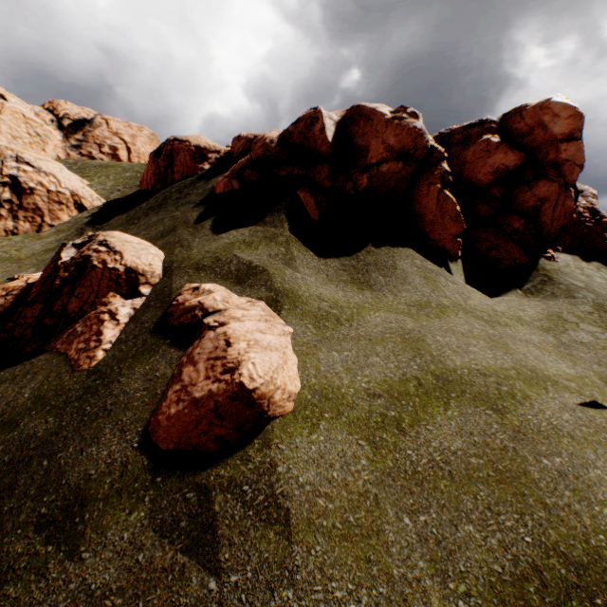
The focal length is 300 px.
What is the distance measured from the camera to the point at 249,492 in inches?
184

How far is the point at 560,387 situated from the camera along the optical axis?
759cm

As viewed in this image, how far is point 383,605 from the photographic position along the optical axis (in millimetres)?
4152

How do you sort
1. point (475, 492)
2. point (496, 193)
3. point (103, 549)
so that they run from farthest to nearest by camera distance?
point (496, 193)
point (475, 492)
point (103, 549)

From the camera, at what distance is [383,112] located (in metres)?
12.5

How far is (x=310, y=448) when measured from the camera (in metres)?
5.23

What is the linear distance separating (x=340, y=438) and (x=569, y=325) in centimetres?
1159

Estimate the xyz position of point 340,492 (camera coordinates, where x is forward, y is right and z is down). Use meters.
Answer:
(4.92, 0.59, 3.07)

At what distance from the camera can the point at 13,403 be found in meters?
7.41

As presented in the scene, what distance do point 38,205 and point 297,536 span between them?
24.1 meters

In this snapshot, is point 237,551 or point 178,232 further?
point 178,232

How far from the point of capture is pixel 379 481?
17.0ft

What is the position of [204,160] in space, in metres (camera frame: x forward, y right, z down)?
(19.91, -6.50, -9.36)

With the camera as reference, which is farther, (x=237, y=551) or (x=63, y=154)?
(x=63, y=154)

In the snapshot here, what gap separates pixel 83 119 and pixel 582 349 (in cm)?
6358

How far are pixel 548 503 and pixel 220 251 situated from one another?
1008cm

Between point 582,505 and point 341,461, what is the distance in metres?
4.17

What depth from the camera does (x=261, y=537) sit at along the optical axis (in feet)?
14.3

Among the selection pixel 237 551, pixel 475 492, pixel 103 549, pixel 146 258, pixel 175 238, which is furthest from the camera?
pixel 175 238

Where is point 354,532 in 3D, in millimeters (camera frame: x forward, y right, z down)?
(4621, 773, 3487)

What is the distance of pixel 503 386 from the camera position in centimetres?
706

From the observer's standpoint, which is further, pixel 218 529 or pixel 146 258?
pixel 146 258

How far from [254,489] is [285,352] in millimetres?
2716
